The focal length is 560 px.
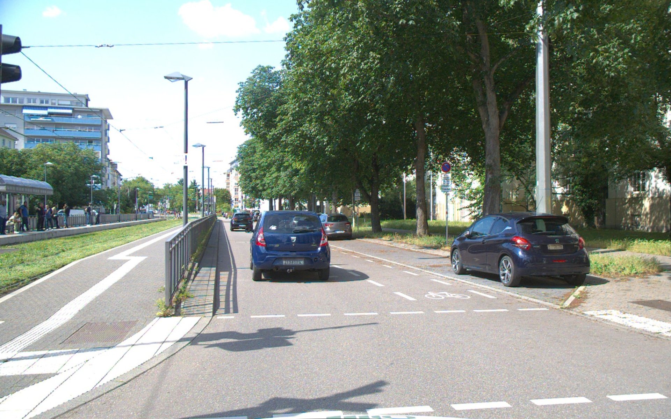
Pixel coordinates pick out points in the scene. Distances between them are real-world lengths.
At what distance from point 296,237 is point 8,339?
19.4 ft

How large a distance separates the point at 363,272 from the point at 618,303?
6.39 meters

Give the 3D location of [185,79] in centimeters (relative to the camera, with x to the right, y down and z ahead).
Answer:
(-397, -307, 1439)

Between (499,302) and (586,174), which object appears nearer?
(499,302)

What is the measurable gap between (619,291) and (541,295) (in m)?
1.63

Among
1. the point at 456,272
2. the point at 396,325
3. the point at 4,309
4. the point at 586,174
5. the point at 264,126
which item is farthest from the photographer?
the point at 586,174

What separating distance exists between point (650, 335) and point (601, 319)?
1040mm

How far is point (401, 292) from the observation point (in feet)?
34.4

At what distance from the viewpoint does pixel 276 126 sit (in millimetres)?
33803

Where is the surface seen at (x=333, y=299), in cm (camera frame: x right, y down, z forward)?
(-12, 151, 957)

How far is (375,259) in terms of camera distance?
18574 millimetres

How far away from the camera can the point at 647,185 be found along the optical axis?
125 feet

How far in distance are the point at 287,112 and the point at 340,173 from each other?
4.87 metres

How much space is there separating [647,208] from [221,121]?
103 feet

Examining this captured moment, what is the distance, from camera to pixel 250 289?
35.4ft

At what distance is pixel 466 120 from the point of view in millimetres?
23276

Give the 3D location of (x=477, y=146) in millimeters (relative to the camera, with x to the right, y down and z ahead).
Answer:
(6991, -2895, 28955)

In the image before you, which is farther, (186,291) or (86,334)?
(186,291)

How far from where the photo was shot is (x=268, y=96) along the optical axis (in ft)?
102

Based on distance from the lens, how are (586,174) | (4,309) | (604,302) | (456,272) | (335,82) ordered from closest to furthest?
1. (4,309)
2. (604,302)
3. (456,272)
4. (335,82)
5. (586,174)

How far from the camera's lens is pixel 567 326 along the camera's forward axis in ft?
24.3

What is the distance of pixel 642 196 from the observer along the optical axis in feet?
126

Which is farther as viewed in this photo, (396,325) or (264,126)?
(264,126)
